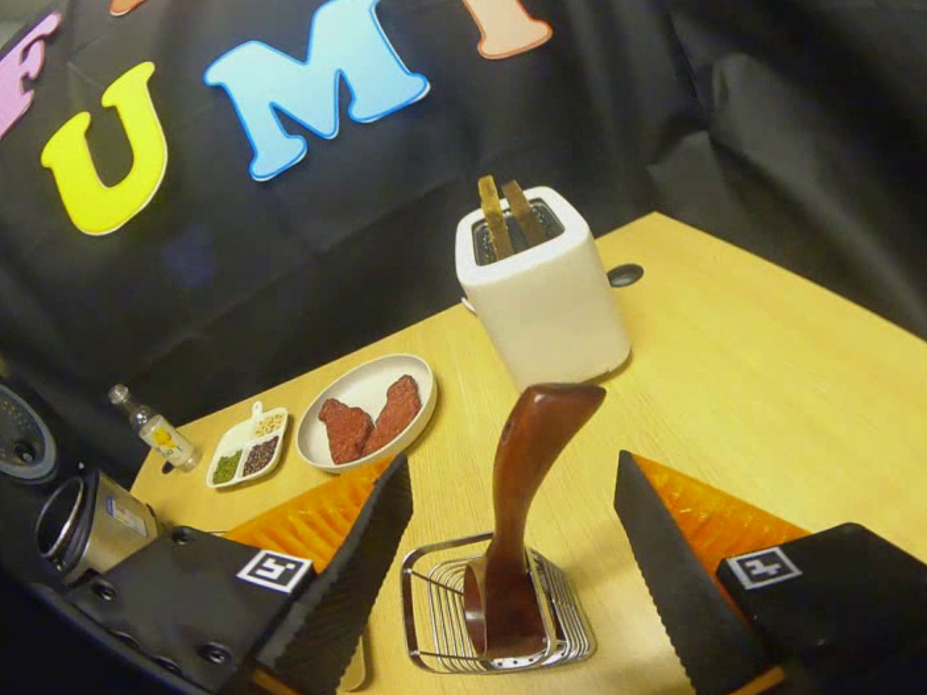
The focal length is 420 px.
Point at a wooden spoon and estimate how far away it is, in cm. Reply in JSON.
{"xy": [553, 410], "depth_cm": 13.3}
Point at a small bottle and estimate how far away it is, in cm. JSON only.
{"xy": [183, 456], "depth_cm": 48.3}
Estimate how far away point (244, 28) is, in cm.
53.9
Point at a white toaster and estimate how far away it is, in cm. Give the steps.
Position in the image: (541, 294)
Edges: (478, 315), (603, 267)
Apparent span = sqrt((603 - 478)^2 + (315 - 267)^2) = 134 px
Actual span ≈ 11.6 cm
Depth = focal length * actual span / apparent span = 420 * 11.6 / 134 = 36.4 cm
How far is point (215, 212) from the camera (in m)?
0.631
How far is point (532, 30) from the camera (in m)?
0.716
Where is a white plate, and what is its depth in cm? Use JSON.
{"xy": [359, 387], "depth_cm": 53.9}
